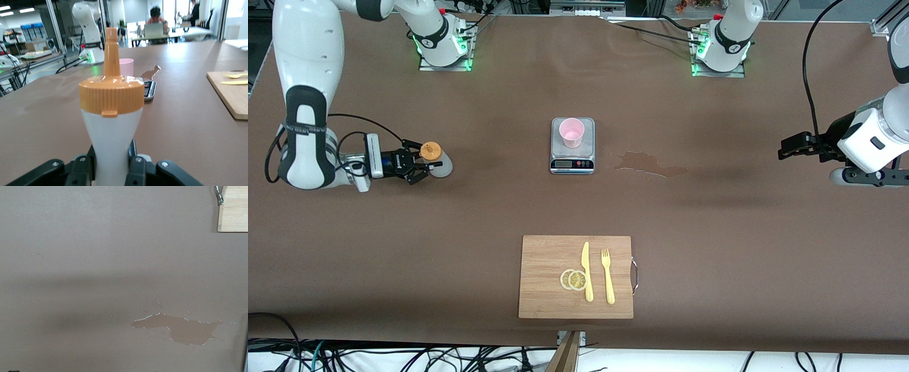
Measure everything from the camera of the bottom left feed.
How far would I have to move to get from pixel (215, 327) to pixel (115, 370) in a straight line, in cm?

28.6 centimeters

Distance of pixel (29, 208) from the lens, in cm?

47.6 centimeters

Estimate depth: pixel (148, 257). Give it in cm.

54.2 centimeters

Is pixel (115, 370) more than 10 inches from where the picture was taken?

yes

